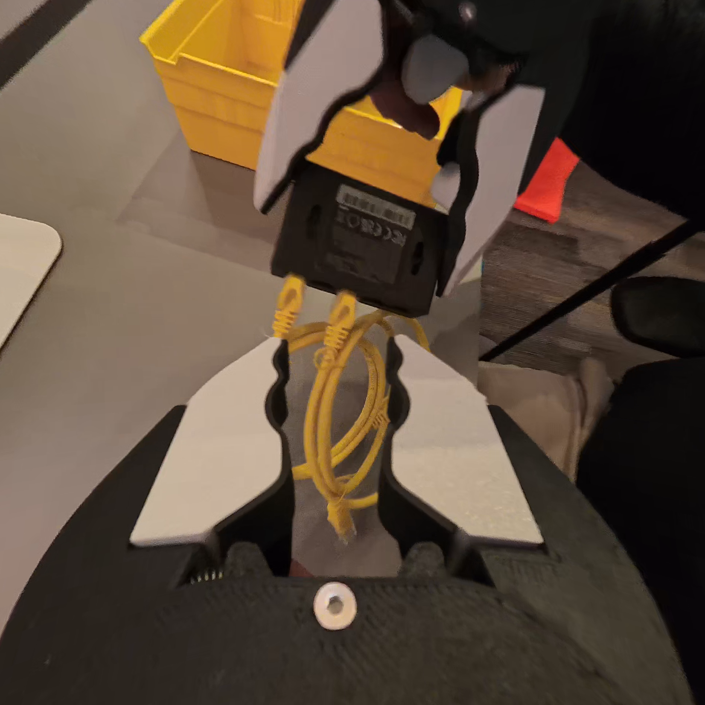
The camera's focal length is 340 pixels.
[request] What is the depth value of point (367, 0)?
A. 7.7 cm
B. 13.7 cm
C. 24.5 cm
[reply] B.
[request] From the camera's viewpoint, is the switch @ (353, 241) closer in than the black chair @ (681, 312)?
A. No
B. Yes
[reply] B.
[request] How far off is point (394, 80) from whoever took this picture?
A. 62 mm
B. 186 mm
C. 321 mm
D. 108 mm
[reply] B.
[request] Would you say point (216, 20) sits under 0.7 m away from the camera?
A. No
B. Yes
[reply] B.
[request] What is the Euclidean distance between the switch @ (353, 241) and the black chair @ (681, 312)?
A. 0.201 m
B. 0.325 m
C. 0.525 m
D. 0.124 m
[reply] B.
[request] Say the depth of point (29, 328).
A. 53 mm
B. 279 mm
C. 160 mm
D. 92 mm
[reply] B.
